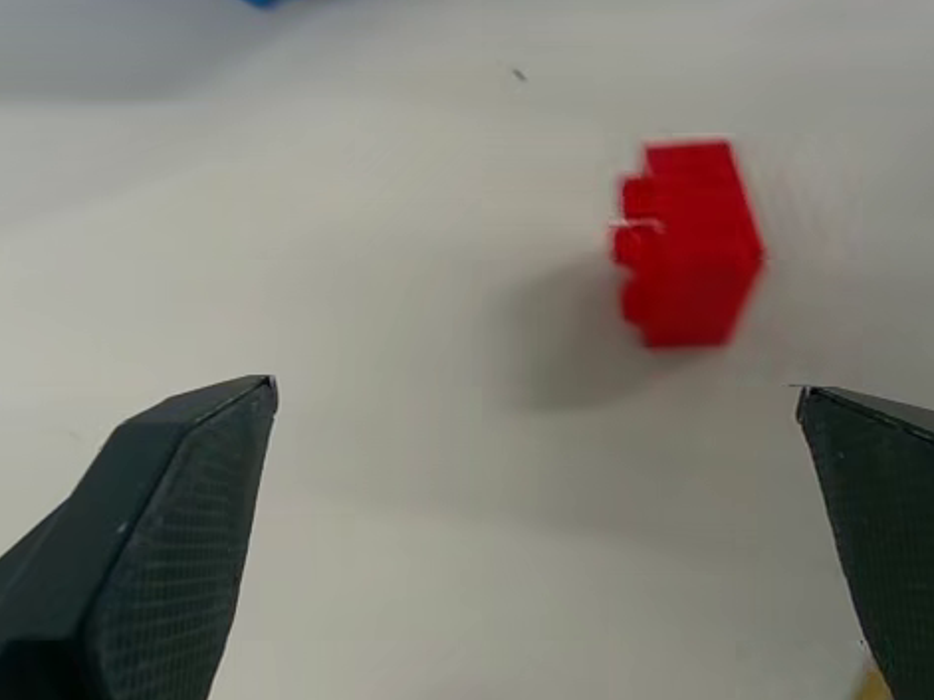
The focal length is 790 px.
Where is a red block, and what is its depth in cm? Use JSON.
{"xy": [687, 236], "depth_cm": 15.1}
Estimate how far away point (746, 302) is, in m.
0.157
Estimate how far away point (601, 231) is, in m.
0.183
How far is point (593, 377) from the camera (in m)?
0.162
